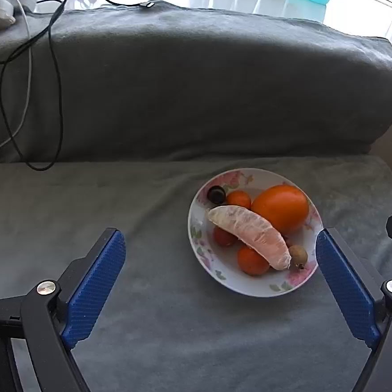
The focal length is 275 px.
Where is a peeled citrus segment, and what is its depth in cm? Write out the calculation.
Pixel: (252, 236)
Endpoints: (245, 244), (264, 218)
Size in the image = sqrt((264 - 245)^2 + (244 - 218)^2) = 32 px
Physical size ≈ 3.7 cm
Distance from the camera = focal length * physical size / size in the image = 275 * 3.7 / 32 = 31.8 cm
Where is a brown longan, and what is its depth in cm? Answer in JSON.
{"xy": [298, 255], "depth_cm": 30.0}
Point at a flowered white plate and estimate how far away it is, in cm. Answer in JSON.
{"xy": [202, 255], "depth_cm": 29.4}
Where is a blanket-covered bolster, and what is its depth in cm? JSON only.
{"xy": [158, 82], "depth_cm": 32.3}
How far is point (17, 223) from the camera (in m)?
0.286
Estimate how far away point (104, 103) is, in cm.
32.8
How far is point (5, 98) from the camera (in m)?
0.275
